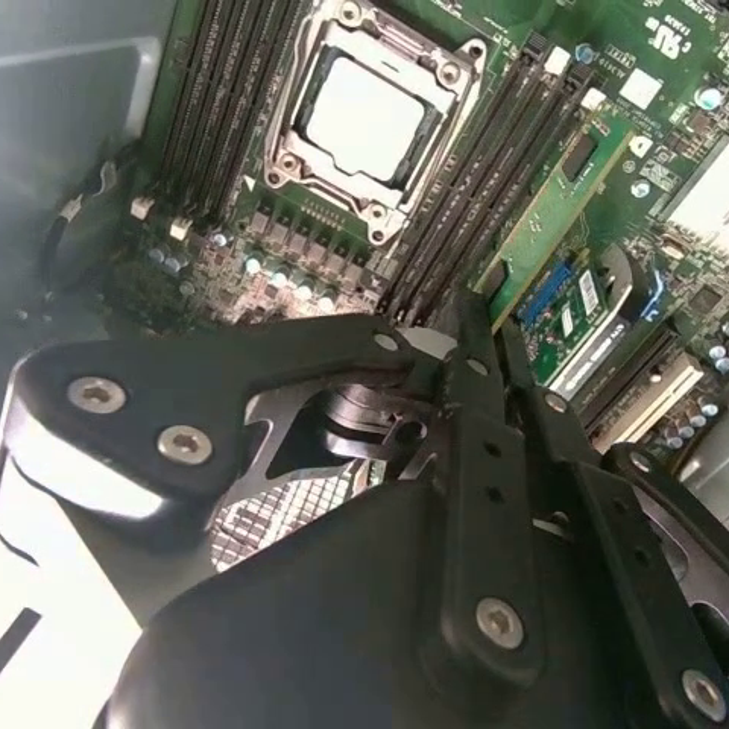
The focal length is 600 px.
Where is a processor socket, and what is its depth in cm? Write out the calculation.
Pixel: (374, 107)
Opposite edges: (280, 93), (450, 149)
Size in pixels = √((450 − 280)² + (149 − 93)²) = 179 px
True size ≈ 7.8 cm
Distance = focal length × true size ÷ size in pixels = 600 × 7.8 ÷ 179 = 26.1 cm
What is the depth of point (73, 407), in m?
0.071
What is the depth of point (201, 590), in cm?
6.3
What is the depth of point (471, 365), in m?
0.126
